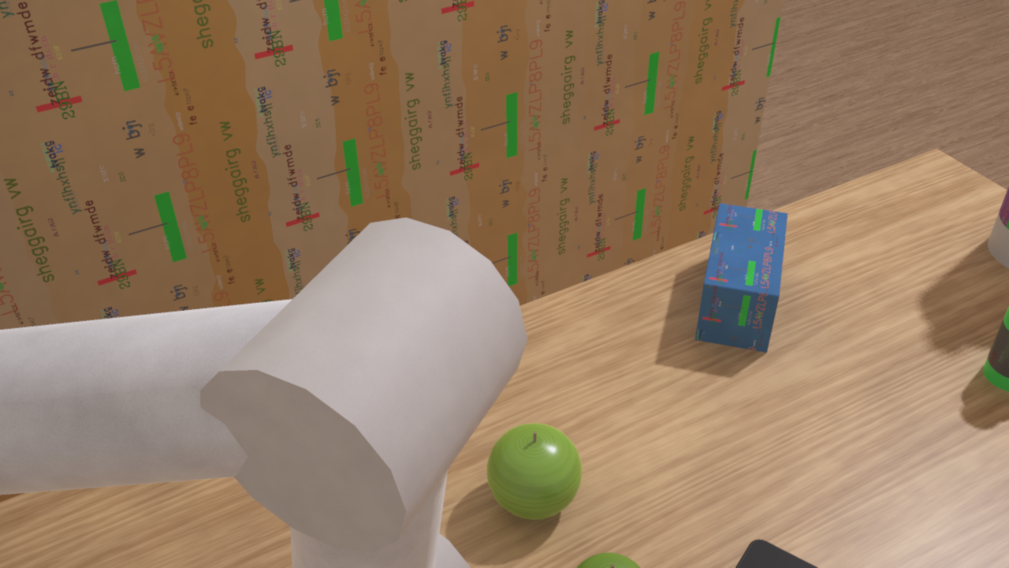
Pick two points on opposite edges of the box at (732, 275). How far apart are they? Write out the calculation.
Actual span ~ 6.7 cm
Edge pixels: (706, 271), (779, 283)
Span in pixels = sqrt((779 - 706)**2 + (283 - 271)**2) = 74 px
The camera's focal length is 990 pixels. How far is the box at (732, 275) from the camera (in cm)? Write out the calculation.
Distance = focal length * actual span / span in pixels = 990 * 6.7 / 74 = 89.6 cm
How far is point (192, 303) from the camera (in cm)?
117.7
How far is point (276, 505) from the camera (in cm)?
43.5
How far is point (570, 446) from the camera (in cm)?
77.8
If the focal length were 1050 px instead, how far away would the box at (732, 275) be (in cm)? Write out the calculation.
Distance = focal length * actual span / span in pixels = 1050 * 6.7 / 74 = 95.1 cm
